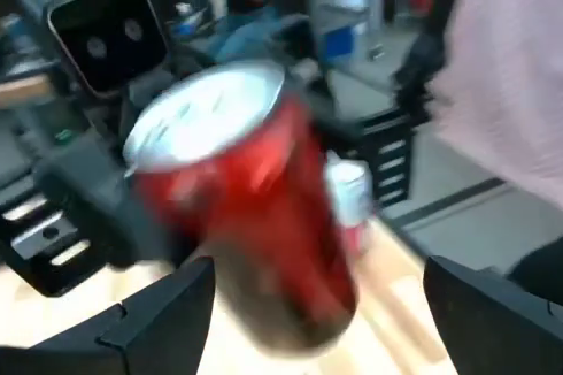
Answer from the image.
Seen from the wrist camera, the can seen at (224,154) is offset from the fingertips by 1 inch to the left.
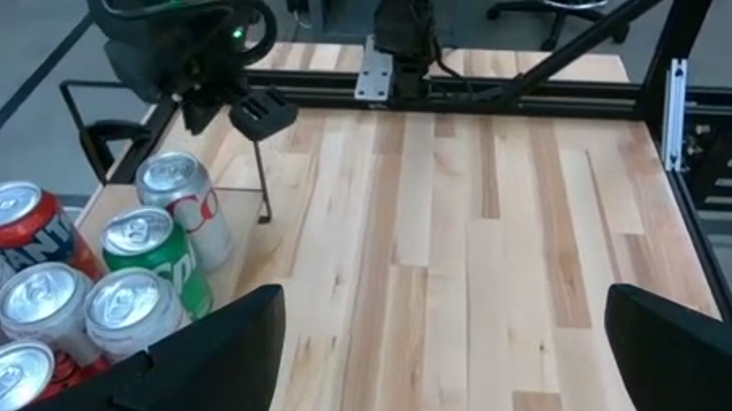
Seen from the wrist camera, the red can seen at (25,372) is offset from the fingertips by 10 inches to the left.
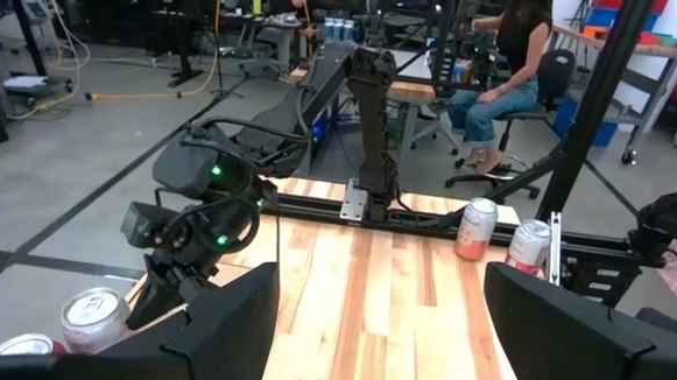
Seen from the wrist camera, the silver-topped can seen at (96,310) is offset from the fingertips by 11 inches to the left.
